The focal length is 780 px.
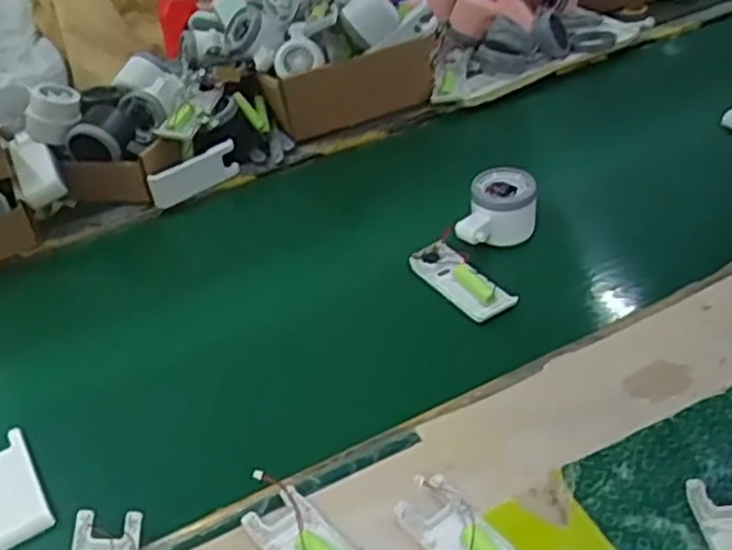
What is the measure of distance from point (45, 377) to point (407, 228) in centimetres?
46.5

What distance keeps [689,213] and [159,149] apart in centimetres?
61.1

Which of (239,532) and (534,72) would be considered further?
(534,72)

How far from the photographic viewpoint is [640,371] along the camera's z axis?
0.569 m

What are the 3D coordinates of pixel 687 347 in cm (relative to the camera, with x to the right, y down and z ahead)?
(24.1, 5.4, 58.3)

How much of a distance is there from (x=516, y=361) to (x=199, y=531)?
60.1cm

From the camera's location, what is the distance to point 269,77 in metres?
0.938

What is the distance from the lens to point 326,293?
955mm

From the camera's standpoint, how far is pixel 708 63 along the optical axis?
1155 mm

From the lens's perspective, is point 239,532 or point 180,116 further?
point 180,116

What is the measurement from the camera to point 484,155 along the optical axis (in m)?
1.041

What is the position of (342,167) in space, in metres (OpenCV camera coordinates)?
(-0.029, -0.130, 0.939)

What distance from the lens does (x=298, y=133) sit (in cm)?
104.2

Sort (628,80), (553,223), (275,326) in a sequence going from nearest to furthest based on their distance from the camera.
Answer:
(553,223)
(275,326)
(628,80)

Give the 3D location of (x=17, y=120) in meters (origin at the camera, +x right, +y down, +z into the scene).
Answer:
(-0.397, -0.176, 0.883)

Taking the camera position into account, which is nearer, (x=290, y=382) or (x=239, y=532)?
(x=239, y=532)

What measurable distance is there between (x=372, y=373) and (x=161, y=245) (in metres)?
0.323

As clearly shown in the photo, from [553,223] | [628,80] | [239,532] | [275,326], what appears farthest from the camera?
[628,80]

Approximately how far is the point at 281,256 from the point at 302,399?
21.5cm

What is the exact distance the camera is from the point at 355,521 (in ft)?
1.618

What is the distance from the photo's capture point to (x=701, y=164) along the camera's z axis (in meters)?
0.862

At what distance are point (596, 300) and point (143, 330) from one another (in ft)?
1.813

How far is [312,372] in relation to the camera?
3.318ft
